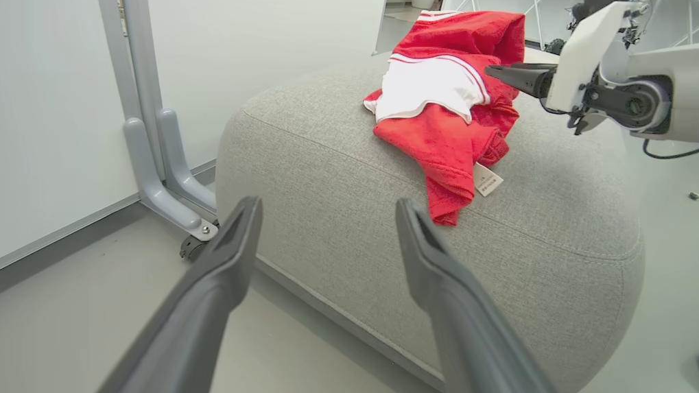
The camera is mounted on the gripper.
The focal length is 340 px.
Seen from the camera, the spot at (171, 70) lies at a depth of 0.614 metres.
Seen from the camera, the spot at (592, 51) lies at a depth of 0.278 metres.
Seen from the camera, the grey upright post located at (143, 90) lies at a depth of 0.584 metres.
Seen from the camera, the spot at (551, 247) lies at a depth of 0.330 metres.
